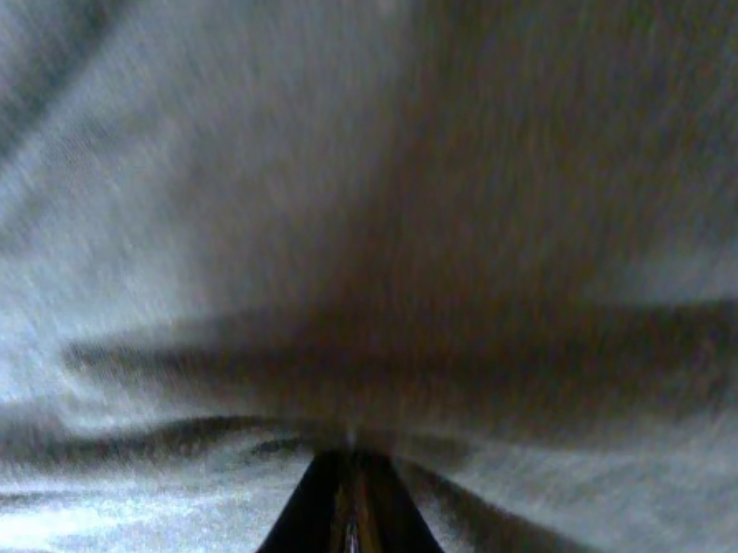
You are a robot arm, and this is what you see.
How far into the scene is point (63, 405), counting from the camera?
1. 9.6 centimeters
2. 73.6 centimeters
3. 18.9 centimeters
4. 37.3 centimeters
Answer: 1.
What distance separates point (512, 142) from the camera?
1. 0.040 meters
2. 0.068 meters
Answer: 2.
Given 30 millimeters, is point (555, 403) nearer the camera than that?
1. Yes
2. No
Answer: 2.
